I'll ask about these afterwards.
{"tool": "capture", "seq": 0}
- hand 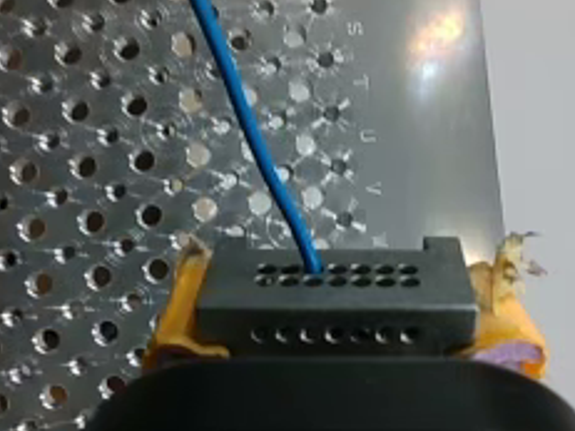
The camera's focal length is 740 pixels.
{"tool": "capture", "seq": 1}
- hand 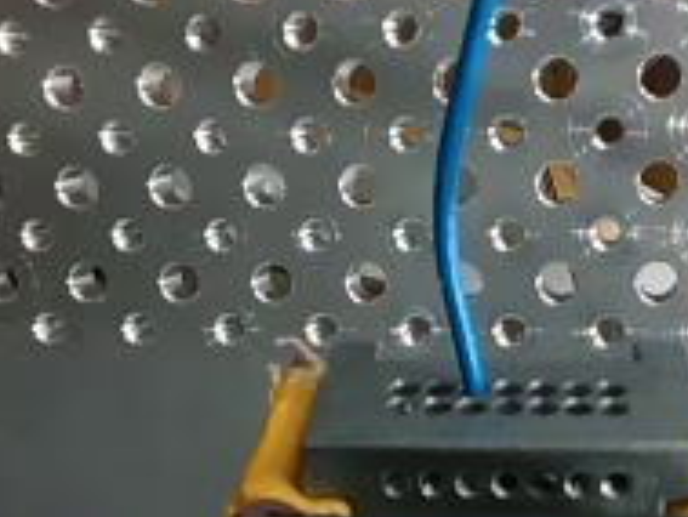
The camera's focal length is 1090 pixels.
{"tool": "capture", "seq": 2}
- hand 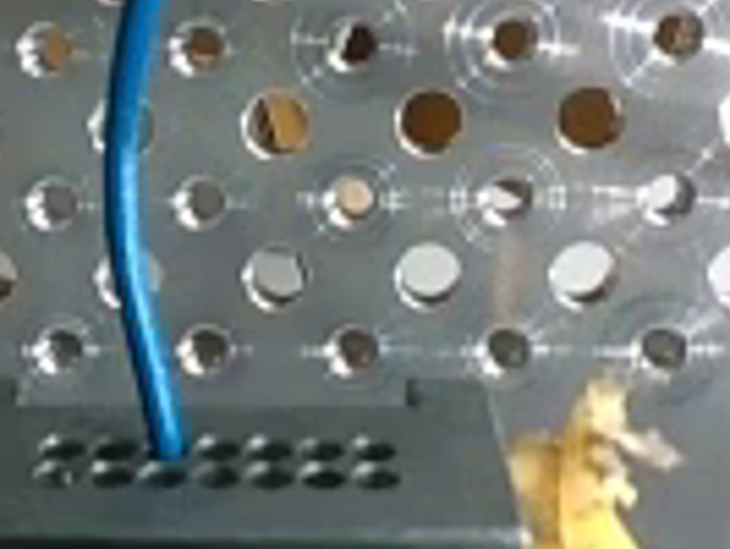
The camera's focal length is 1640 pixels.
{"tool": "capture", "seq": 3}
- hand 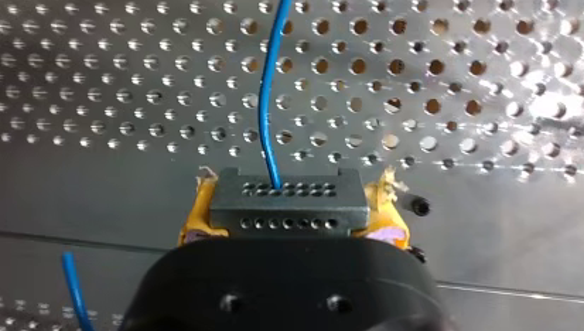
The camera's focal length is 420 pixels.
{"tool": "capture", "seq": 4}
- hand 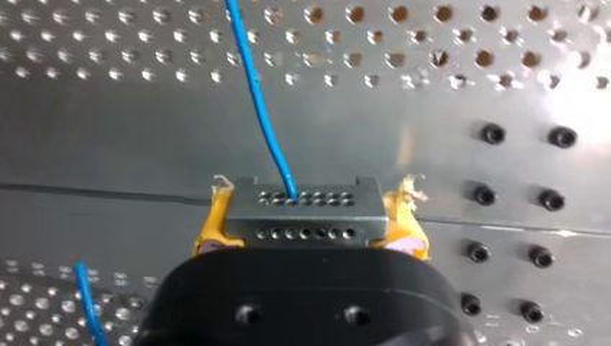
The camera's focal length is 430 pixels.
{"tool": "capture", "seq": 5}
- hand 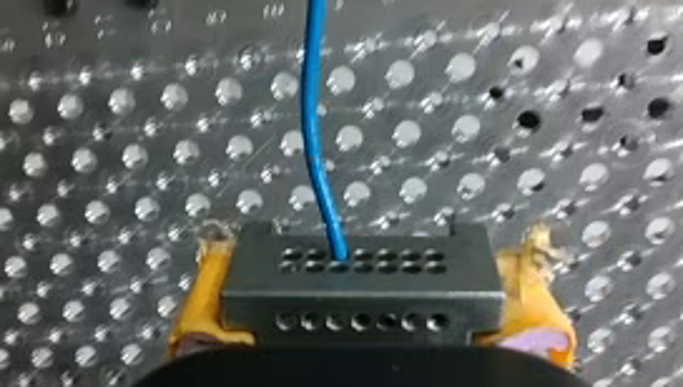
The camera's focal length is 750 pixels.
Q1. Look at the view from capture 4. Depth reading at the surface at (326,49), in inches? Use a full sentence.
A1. The camera sees the surface at (326,49) at a depth of 8.5 inches.

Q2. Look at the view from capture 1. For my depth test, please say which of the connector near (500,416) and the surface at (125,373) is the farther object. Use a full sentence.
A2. Comparing the connector near (500,416) with the surface at (125,373), the object at greater depth is the surface at (125,373).

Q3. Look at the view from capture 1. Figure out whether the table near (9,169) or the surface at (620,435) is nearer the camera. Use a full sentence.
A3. Of the surface at (620,435) and the table near (9,169), nearest the camera position is the surface at (620,435).

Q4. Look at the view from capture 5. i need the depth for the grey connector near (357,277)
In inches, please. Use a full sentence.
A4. The z-distance from the camera to the grey connector near (357,277) is 4.5 inches.

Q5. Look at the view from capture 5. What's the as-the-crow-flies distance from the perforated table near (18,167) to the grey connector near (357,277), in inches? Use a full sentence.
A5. A straight line from the perforated table near (18,167) to the grey connector near (357,277) would be 8.5 inches long.

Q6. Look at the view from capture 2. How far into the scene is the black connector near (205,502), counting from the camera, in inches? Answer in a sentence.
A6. The distance between the camera and the black connector near (205,502) comes out to 4.5 inches.

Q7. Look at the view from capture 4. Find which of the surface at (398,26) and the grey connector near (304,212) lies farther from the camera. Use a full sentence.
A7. Comparing the grey connector near (304,212) and the surface at (398,26), the more distant object is the surface at (398,26).

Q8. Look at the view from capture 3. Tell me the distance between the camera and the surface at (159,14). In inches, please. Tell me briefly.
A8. The depth of the surface at (159,14) is 9.8 inches.

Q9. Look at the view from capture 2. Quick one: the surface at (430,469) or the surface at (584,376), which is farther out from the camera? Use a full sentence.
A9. Ranking the surface at (584,376) and the surface at (430,469) by depth, the farther comes out as the surface at (584,376).

